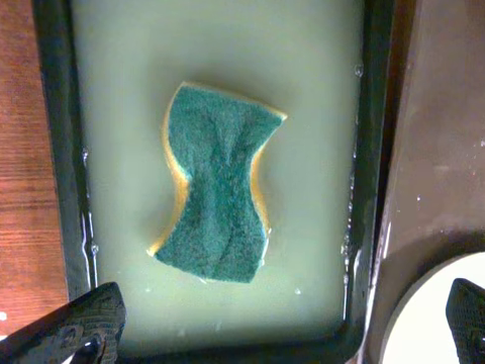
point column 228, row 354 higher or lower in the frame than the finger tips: lower
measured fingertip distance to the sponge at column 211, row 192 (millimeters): 119
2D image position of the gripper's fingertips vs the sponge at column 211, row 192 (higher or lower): lower
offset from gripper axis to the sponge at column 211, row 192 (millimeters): 46 left, then 22 down
